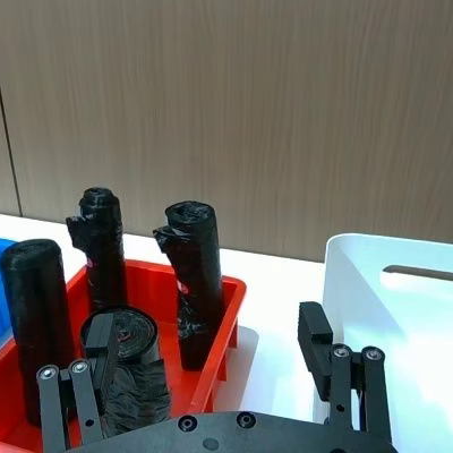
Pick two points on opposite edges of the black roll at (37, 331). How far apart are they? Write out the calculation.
Real size ≈ 4.2 cm
Opposite edges: (14, 335), (70, 327)
Size in pixels = √((70 - 14)² + (335 - 327)²) = 57 px
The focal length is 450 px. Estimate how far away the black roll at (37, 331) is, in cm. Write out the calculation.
Depth = focal length × real size / size in pixels = 450 × 4.2 / 57 = 33.2 cm
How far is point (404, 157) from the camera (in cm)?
54.9
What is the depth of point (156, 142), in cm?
64.3
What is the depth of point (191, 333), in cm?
42.3
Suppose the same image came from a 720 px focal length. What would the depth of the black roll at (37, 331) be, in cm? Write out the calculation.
Depth = focal length × real size / size in pixels = 720 × 4.2 / 57 = 53.1 cm
